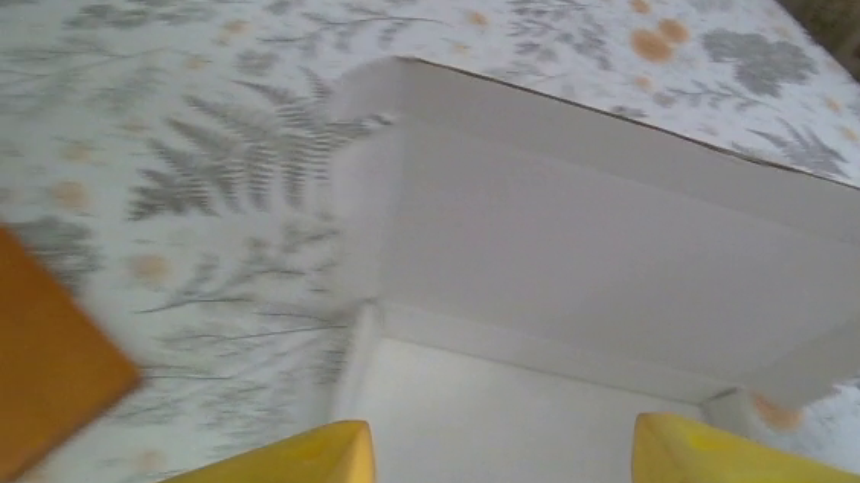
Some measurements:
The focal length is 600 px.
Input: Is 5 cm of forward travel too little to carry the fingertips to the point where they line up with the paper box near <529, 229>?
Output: Yes.
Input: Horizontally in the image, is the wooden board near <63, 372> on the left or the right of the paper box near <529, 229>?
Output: left
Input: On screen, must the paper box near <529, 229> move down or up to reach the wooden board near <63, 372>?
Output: down
